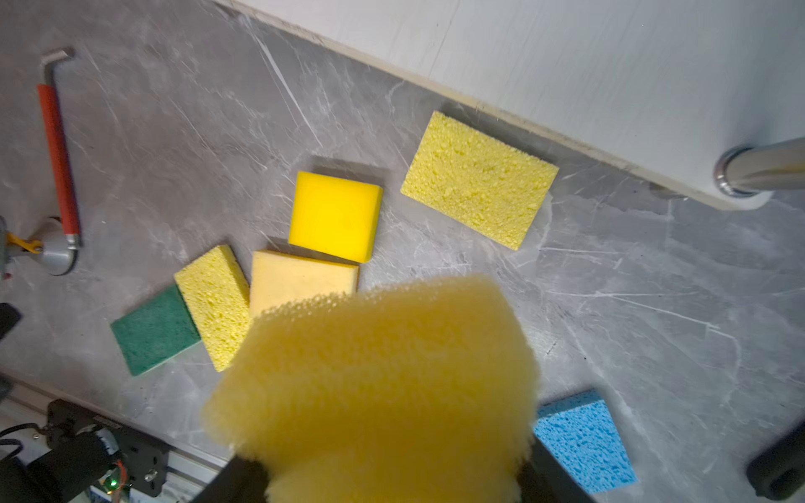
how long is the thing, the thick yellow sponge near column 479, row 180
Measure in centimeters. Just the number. 12
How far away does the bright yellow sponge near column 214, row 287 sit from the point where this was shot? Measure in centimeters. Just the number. 32
